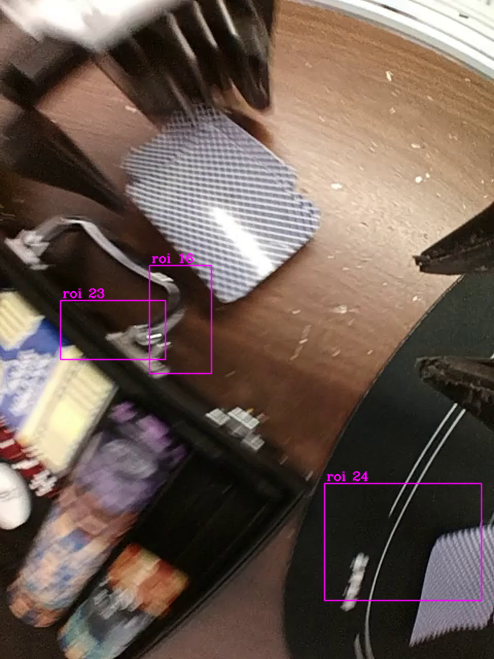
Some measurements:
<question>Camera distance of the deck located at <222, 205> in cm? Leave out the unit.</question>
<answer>16.5</answer>
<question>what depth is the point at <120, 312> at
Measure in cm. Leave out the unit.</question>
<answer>18.4</answer>
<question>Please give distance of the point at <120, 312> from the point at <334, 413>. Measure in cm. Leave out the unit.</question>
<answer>12.8</answer>
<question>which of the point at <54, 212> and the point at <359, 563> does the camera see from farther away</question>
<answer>point at <54, 212></answer>
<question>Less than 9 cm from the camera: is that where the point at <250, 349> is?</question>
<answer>No</answer>
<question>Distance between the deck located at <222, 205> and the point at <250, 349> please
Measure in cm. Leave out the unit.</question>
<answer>7.4</answer>
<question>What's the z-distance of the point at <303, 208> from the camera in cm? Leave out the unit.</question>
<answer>16.2</answer>
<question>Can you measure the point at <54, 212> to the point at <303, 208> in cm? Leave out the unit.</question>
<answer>16.0</answer>
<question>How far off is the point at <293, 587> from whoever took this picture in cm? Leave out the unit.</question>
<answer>15.8</answer>
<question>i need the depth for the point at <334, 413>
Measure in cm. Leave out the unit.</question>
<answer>16.9</answer>
